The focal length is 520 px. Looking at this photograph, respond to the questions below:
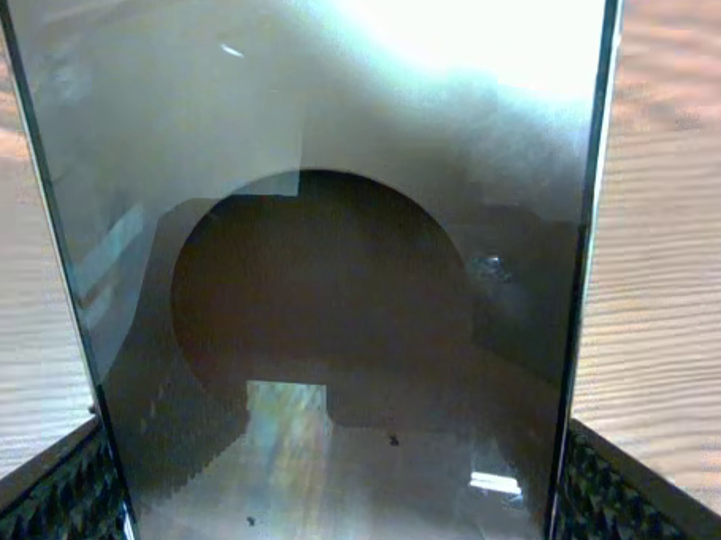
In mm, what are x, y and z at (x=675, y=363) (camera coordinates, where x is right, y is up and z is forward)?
(152, -45, 251)

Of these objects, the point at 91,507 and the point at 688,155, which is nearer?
the point at 91,507

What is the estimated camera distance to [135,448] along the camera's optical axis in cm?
8.3

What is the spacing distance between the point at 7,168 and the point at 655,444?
304mm

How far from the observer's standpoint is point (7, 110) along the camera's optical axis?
0.175 m

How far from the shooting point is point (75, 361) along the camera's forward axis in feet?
0.618

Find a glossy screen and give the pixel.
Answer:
[314,217]

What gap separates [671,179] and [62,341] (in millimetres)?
268

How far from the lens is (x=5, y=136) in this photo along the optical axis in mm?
176

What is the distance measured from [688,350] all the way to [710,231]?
0.058 meters

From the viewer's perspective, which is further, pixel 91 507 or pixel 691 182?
pixel 691 182

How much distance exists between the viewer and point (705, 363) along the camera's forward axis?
0.255m

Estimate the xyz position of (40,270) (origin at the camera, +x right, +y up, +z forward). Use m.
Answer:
(-0.116, 0.000, 0.183)

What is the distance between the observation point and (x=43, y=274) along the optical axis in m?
0.183

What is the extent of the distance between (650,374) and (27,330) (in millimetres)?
269

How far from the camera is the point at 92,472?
8.0 cm

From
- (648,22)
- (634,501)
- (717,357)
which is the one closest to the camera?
(634,501)

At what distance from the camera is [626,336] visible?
0.797 feet
